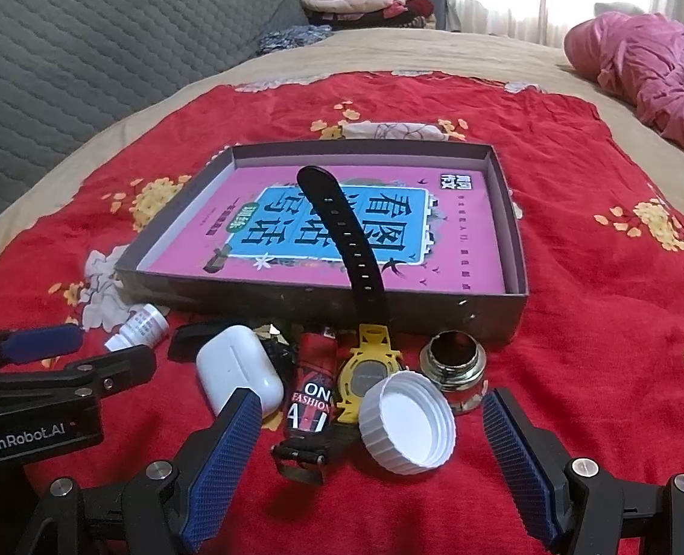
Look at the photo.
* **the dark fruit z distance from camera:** not in frame
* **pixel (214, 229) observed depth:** 33.6 centimetres
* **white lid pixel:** (409, 431)
